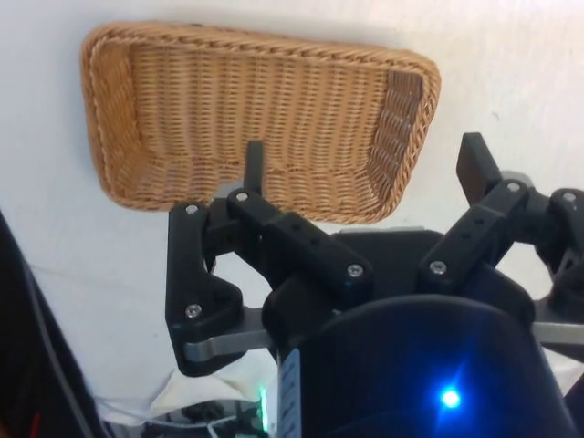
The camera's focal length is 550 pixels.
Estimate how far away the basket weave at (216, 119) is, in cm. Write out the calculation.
Physical size ≈ 29.7 cm
Opposite edges: (86, 111), (425, 134)
Size in pixels = sqrt((425 - 86)^2 + (134 - 111)^2) = 340 px
Distance = focal length * physical size / size in pixels = 550 * 29.7 / 340 = 48.0 cm
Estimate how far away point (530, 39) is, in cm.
51.9
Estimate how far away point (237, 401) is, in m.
0.922
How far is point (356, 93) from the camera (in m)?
0.534
